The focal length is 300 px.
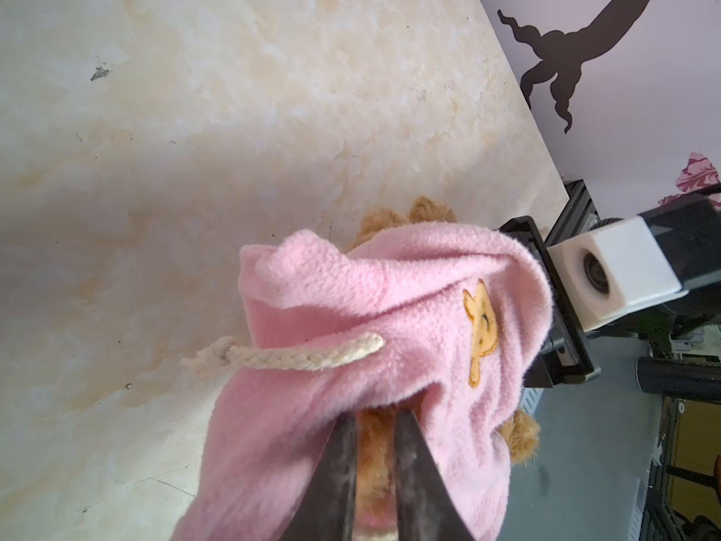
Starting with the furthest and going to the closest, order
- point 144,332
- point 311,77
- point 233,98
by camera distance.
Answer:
1. point 311,77
2. point 233,98
3. point 144,332

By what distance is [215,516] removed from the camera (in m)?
0.08

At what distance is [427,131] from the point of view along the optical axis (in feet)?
1.28

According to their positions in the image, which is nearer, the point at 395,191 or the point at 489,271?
the point at 489,271

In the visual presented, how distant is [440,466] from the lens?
0.10m

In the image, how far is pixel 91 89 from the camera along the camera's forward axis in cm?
21.7

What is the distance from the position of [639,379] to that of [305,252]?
33.09 inches

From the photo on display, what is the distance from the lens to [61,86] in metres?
0.21

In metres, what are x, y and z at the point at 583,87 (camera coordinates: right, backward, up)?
(0.410, -0.523, 0.314)

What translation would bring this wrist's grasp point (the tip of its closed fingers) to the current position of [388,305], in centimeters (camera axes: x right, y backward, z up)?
(0.6, -0.5, 3.6)

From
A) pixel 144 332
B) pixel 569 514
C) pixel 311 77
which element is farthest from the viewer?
pixel 569 514

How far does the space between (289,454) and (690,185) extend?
753 millimetres

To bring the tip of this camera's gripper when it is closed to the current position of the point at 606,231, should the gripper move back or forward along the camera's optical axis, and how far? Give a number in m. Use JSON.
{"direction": "forward", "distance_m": 0.018}

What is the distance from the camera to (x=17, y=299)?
0.621ft

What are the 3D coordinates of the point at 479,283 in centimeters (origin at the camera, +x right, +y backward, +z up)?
(4.8, -11.9, -0.5)

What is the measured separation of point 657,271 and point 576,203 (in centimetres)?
58.7

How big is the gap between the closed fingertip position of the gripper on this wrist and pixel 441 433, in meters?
0.02

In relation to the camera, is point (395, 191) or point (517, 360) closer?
point (517, 360)

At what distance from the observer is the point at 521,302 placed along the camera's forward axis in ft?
0.40

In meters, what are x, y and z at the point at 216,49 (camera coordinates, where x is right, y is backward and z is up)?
(-0.126, -0.263, 0.181)

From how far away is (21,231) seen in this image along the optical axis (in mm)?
193

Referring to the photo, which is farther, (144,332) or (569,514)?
(569,514)

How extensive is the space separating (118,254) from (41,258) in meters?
0.04

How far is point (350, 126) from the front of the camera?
1.072 ft

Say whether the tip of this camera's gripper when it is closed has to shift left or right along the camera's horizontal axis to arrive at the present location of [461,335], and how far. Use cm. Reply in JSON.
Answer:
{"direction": "right", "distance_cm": 3.3}

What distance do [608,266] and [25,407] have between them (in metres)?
0.31

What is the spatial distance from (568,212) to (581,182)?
0.11 m
